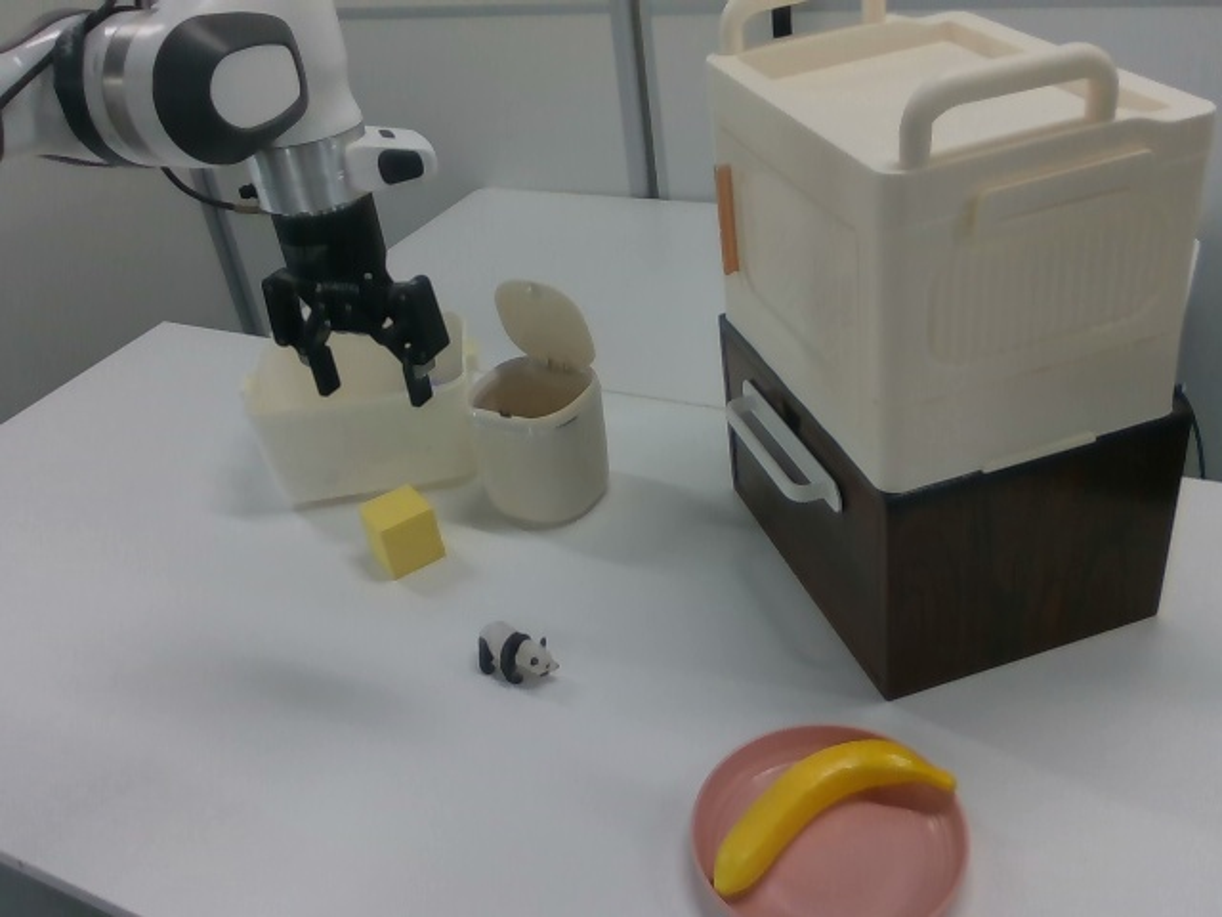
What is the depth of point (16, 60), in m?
0.72
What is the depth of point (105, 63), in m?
0.69
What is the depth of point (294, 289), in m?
0.90
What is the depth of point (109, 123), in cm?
70.9
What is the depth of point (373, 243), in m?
0.85
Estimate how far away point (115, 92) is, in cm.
69.4
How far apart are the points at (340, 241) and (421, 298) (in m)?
0.07
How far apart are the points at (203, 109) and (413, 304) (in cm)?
20.9
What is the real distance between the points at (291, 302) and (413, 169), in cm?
16.1
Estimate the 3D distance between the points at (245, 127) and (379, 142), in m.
0.12
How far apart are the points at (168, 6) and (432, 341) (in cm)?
28.7
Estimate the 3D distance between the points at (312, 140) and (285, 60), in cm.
6.7
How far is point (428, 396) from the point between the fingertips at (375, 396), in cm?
5.6
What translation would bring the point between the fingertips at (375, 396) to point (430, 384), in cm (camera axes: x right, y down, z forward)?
4.9, -0.7, -2.8
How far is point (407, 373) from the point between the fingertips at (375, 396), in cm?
5.7
